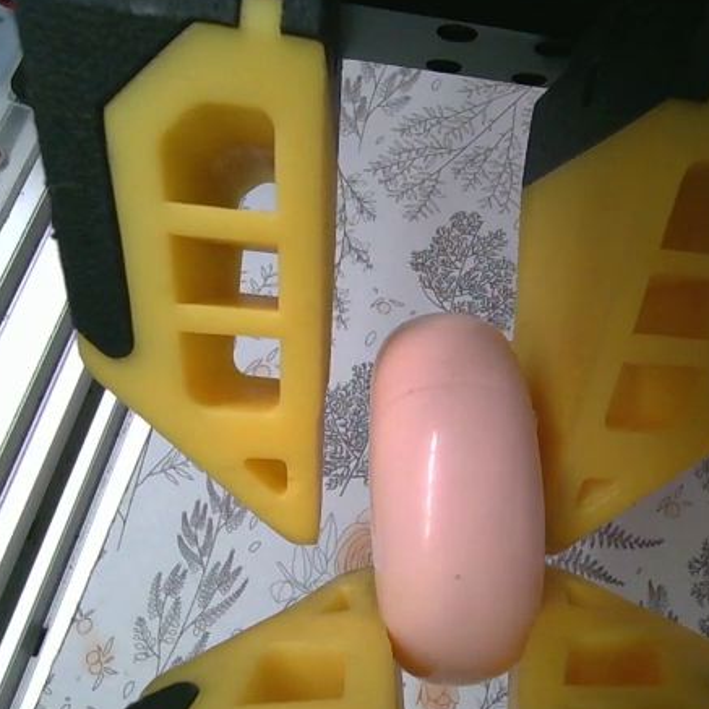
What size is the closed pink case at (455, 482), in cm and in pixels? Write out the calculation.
Actual span: about 4.3 cm
Endpoints: (448, 313), (465, 682)
Span in pixels = sqrt((465 - 448)^2 + (682 - 313)^2) = 369 px
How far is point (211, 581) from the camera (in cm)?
26.3
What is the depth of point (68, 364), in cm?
27.7
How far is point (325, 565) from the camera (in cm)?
27.1
